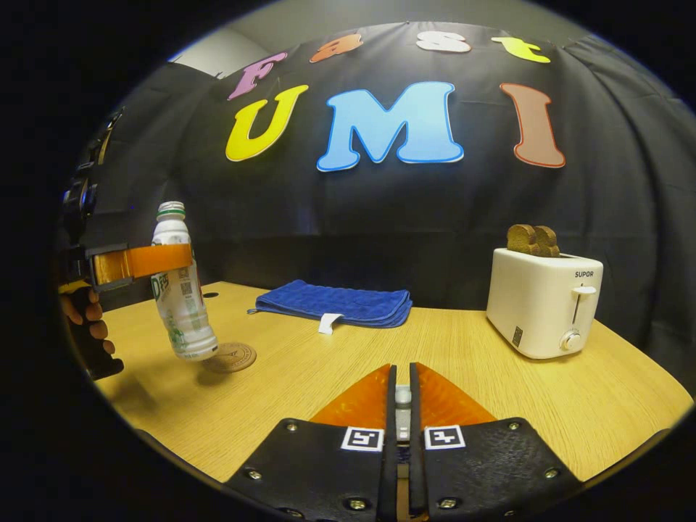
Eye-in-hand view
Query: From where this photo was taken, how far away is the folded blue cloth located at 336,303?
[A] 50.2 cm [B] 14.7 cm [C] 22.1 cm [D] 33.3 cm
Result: A
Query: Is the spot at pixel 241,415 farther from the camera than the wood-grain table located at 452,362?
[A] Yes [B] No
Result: B
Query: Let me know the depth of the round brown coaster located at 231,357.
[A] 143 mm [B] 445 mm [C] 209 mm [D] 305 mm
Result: D
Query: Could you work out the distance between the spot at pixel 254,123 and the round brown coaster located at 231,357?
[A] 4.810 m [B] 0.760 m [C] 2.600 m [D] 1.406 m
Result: B
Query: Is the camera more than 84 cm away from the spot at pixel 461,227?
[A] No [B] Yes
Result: A
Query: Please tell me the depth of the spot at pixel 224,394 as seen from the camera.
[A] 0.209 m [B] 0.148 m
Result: A
